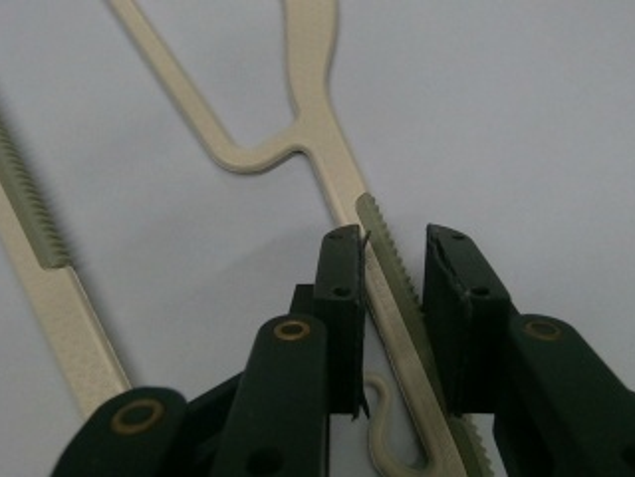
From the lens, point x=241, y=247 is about 9.8 cm away.
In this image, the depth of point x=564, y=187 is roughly 10.0 cm.
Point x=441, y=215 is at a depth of 9.8 cm.
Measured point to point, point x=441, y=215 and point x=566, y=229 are 3.1 cm apart.
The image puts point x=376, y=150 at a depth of 10.5 cm.
